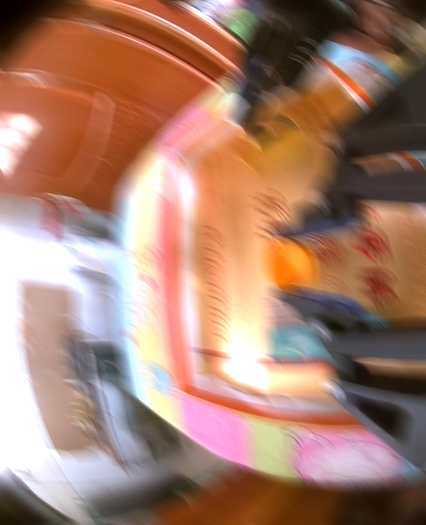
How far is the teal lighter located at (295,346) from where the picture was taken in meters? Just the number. 0.121
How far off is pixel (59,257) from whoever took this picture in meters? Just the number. 1.477
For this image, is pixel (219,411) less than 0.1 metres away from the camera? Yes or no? no
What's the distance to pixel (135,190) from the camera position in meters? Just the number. 0.416
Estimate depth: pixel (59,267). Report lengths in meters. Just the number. 1.455
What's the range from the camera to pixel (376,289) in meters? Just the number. 0.103
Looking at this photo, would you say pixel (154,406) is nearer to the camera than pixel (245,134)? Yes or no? no
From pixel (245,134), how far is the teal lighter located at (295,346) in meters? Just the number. 0.210
